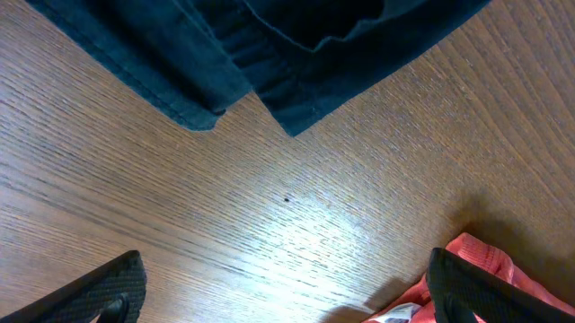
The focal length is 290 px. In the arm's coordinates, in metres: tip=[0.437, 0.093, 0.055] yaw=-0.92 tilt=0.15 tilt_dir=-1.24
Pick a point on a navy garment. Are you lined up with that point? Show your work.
Navy garment: at (196, 52)
Where the gripper would land: (268, 168)
Offset right in the image ≈ -0.023 m
Offset up in the image ≈ 0.062 m
Image right, in the arm's axes = (cos(yaw), sin(yaw)) = (cos(-0.92), sin(-0.92)) = (0.606, -0.796)
Image up, in the arm's axes = (-sin(yaw), cos(yaw)) = (0.796, 0.606)
Move = offset right * image right + offset up * image up = -0.023 * (0.606, -0.796) + 0.062 * (0.796, 0.606) = (0.035, 0.056) m
New position = tip + move = (0.437, 0.093) + (0.035, 0.056) = (0.472, 0.149) m
Length of the move = sqrt(0.035^2 + 0.056^2) = 0.066 m
Lined up (within 0.02 m)? 0.066 >= 0.02, so no
